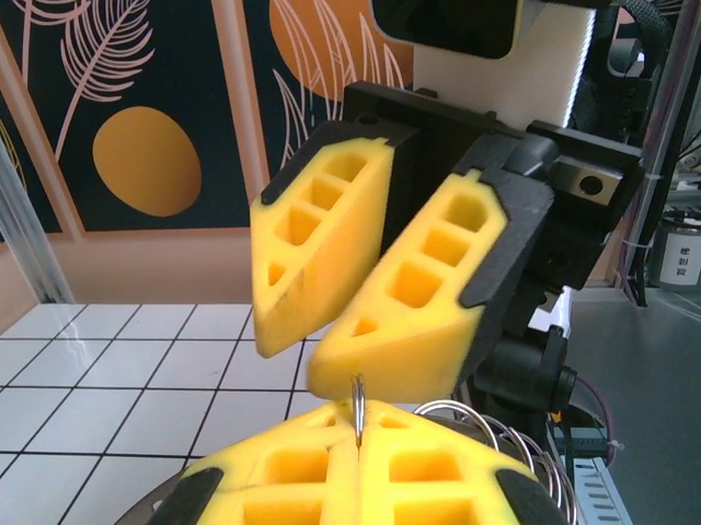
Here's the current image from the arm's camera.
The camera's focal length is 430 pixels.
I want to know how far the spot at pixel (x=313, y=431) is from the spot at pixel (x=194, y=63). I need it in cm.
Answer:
That's roughly 66.0 centimetres.
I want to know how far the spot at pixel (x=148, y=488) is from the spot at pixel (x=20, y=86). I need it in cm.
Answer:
That's roughly 61.7 centimetres.
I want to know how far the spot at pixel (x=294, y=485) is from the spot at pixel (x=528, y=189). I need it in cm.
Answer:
That's roughly 8.5 centimetres.
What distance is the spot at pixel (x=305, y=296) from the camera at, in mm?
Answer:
About 111 millimetres from the camera.
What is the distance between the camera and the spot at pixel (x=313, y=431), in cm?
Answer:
Somewhere near 7.6 centimetres.
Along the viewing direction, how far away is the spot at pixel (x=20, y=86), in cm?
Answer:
It's roughly 65.2 centimetres from the lens.
